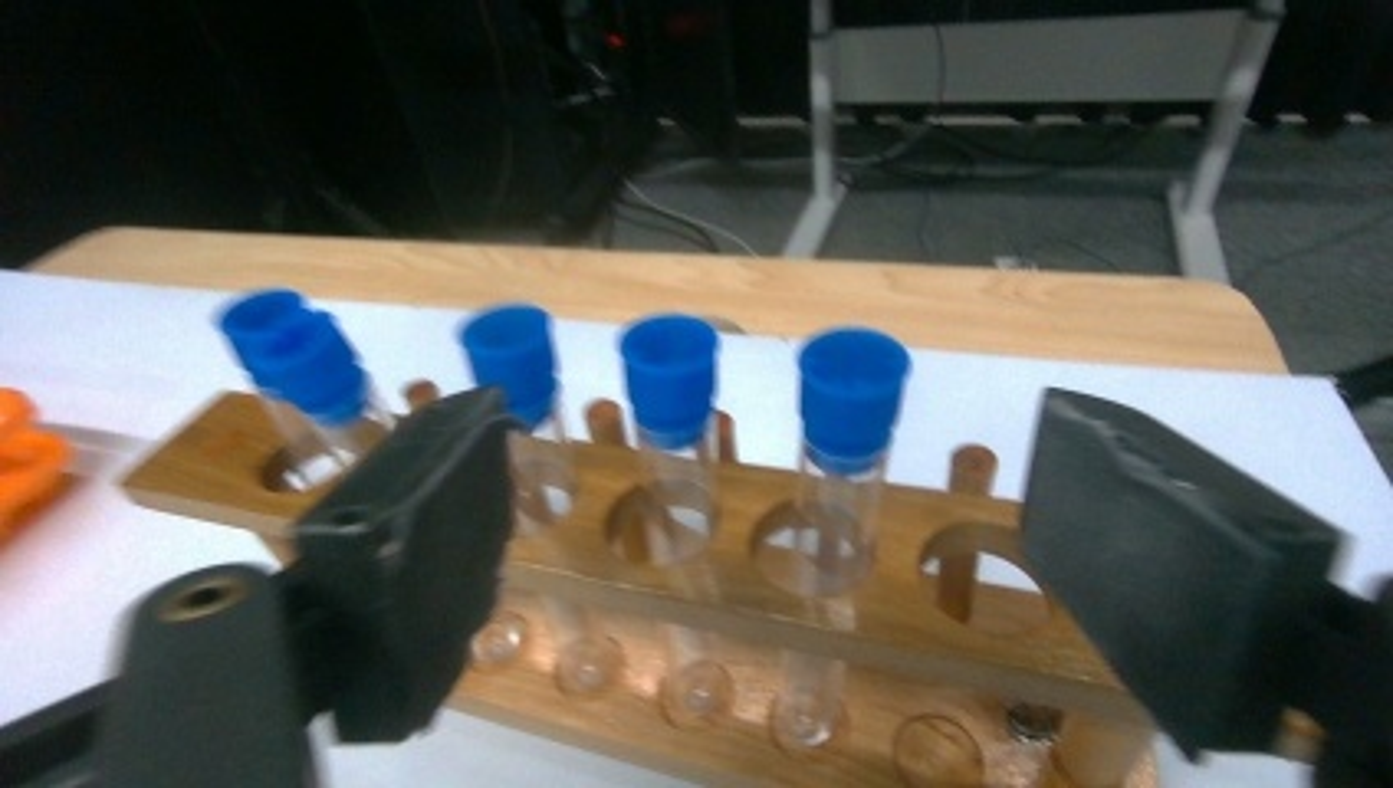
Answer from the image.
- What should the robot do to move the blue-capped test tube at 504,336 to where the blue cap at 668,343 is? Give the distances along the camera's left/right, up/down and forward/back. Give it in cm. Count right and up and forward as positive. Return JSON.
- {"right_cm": 2.9, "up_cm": -0.2, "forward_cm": -0.7}
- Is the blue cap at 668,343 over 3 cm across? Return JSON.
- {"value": false}
